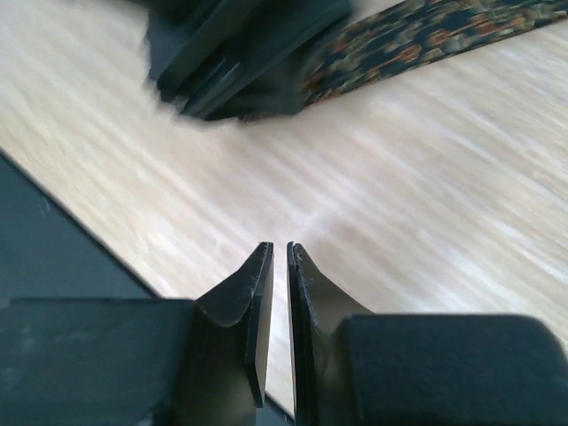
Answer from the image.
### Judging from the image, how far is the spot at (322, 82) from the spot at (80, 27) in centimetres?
19.8 centimetres

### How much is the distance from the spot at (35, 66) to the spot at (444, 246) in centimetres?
32.9 centimetres

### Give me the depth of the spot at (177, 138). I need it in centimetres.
24.4 centimetres

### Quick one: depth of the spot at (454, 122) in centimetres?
21.2 centimetres

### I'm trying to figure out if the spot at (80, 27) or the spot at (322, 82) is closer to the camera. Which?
The spot at (322, 82)

